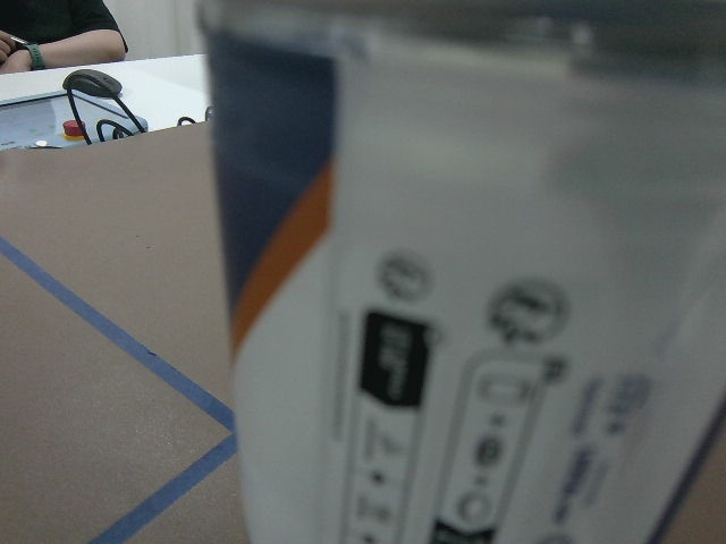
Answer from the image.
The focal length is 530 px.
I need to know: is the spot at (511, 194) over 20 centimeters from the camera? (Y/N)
N
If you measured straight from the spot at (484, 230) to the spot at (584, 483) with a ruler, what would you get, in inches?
Roughly 2.5 inches.
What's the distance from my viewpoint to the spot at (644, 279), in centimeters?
The camera is 9.9 centimeters from the spot at (644, 279).
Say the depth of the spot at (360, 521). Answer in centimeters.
It's about 10.9 centimeters away.
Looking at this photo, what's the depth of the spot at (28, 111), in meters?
It's about 0.819 meters away.
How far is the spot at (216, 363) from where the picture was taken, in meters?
Somewhere near 0.310 meters.
